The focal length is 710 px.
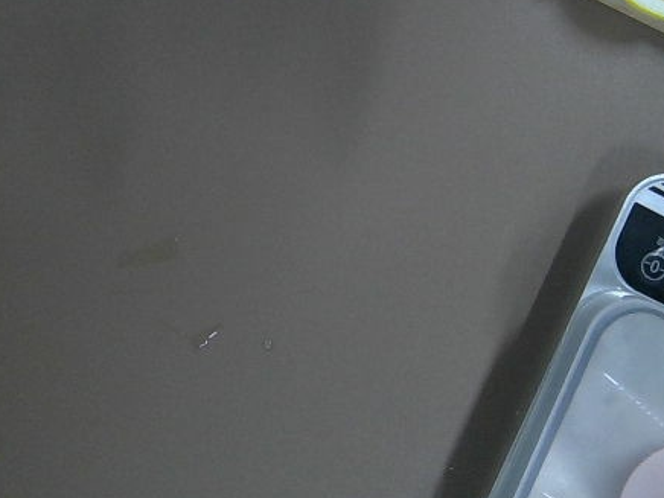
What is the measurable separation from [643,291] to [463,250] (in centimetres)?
7.6

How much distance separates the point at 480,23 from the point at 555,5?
1.36 inches

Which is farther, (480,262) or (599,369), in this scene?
(480,262)

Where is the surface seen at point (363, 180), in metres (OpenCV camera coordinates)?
(0.013, -0.029, 0.298)

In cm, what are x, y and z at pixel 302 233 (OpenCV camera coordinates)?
(-1.2, -0.6, 29.8)

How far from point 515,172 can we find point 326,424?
135mm

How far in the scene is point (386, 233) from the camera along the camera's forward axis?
301mm

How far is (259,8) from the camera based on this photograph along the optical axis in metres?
0.289

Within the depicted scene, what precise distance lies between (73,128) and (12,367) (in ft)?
0.324

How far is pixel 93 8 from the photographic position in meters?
0.284

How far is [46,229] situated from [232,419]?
10.8 cm

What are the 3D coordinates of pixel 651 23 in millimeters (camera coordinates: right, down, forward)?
(138, -97, 296)

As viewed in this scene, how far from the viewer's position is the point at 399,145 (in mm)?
298

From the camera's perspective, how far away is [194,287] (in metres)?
0.296

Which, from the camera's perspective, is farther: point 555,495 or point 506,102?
point 506,102

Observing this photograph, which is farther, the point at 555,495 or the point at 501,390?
the point at 501,390

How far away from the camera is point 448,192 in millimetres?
301

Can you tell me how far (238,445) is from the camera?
30.2 cm

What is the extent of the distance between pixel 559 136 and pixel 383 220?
0.283 ft

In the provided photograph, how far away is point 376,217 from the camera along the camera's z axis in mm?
300

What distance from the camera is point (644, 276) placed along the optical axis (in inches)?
11.35
